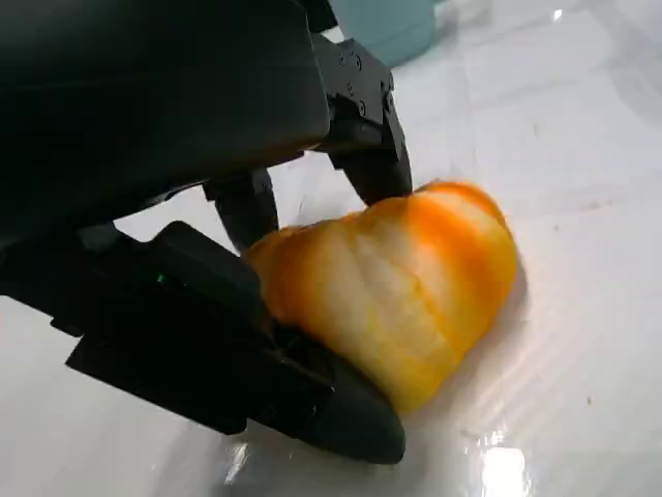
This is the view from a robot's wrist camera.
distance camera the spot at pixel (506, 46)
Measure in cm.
About 26.6 centimeters from the camera.
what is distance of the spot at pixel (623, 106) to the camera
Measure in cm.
Roughly 17.8 centimeters.
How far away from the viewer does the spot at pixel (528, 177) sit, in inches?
Maybe 6.8 inches.
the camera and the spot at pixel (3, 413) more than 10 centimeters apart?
yes
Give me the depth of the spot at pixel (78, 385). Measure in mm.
That's 207 millimeters.
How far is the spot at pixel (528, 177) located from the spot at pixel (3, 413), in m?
0.291 meters
